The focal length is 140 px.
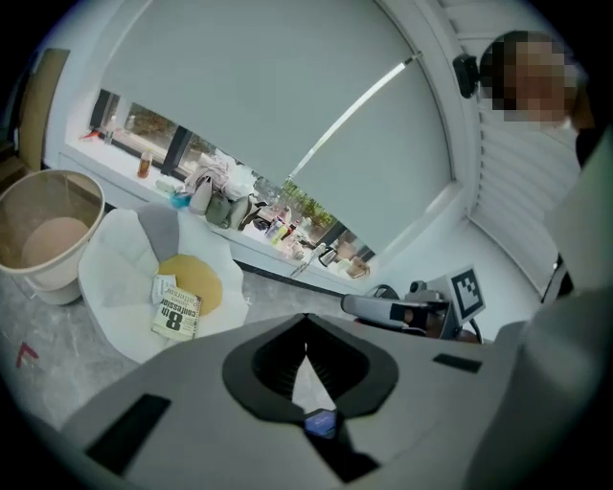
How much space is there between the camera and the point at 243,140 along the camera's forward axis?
0.782 m

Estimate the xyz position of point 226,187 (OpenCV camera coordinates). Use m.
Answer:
(-0.495, -0.366, 0.813)

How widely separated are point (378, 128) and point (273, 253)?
4.512 feet

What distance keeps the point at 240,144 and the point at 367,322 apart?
43.57 inches

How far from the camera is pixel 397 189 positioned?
1348 mm

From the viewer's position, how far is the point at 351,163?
107.0cm

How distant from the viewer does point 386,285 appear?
237.7 cm

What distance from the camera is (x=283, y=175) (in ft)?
3.334

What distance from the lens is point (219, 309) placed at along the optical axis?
2.176 feet

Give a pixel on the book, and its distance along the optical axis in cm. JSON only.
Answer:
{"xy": [177, 314], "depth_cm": 44.4}

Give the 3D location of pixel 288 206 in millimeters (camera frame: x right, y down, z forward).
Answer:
(-193, -458, 1669)

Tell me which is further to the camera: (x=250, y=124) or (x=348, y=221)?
(x=348, y=221)

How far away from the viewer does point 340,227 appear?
1.605m

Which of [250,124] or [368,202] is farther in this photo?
[368,202]

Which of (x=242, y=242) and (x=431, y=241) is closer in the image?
(x=242, y=242)

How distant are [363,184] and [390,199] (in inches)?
17.63

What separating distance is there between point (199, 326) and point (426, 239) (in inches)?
106.82

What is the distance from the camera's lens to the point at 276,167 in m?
0.962
